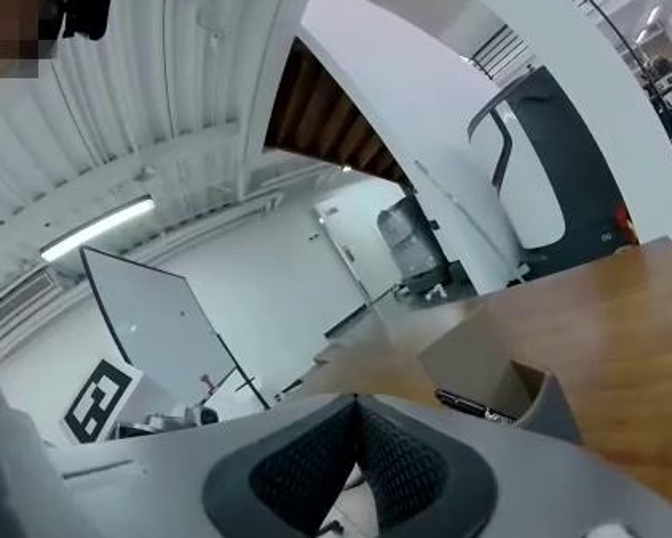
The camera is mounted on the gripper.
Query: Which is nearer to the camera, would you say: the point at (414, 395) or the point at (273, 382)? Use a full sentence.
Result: When the point at (414, 395) and the point at (273, 382) are compared by distance to the camera, the closer is the point at (414, 395).
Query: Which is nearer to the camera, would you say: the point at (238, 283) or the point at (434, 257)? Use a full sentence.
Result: When the point at (238, 283) and the point at (434, 257) are compared by distance to the camera, the closer is the point at (434, 257).
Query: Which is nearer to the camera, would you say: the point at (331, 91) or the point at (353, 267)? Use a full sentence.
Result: When the point at (331, 91) and the point at (353, 267) are compared by distance to the camera, the closer is the point at (331, 91).
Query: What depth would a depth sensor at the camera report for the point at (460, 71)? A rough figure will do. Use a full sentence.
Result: Along the camera's viewing axis, the point at (460, 71) is 2.3m out.
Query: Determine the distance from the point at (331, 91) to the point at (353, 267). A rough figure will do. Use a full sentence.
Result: In the real scene, the point at (331, 91) and the point at (353, 267) are separated by 2.6m, point to point.
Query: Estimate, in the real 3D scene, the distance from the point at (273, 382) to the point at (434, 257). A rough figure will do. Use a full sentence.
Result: The Euclidean distance from the point at (273, 382) to the point at (434, 257) measures 2.7m.
